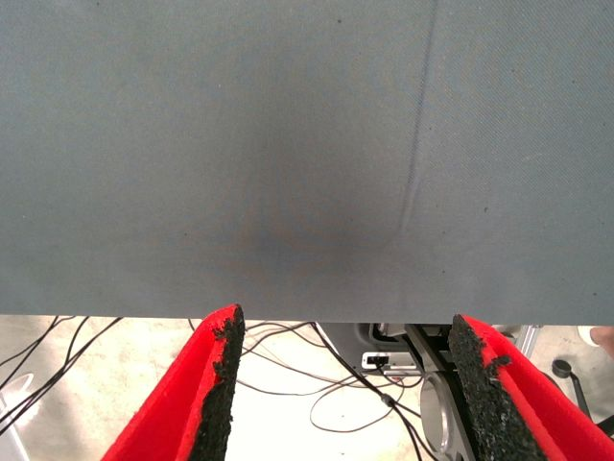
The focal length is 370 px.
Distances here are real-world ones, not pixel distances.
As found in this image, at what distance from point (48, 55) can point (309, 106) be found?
128 mm

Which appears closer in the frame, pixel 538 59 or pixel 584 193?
pixel 538 59

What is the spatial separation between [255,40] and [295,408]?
1.580 metres

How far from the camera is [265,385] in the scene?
4.825 ft

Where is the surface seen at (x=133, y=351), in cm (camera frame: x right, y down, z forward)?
(-66.7, 43.3, 137.5)

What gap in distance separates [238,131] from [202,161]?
2.6 centimetres

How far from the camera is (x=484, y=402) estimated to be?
0.258ft

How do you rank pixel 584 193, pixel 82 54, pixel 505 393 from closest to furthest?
pixel 505 393 → pixel 82 54 → pixel 584 193

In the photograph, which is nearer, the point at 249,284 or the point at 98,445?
the point at 249,284

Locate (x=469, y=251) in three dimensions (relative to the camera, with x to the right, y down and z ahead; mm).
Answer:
(97, 10, 230)

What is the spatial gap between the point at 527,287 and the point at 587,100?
117 millimetres

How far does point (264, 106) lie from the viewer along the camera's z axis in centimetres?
19.0

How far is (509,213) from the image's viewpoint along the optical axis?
0.722 ft

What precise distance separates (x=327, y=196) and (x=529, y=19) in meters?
0.129

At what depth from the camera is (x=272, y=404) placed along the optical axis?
1.519m

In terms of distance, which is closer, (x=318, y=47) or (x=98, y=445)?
(x=318, y=47)

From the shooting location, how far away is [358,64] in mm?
182

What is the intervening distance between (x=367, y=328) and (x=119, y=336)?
3.088 feet

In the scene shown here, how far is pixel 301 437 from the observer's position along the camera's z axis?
161.4cm

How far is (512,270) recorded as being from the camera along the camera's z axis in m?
0.237

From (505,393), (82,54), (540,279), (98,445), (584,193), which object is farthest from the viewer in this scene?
(98,445)

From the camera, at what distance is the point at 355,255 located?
230 mm

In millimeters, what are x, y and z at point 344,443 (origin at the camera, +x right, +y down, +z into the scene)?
(139, 925, 1641)
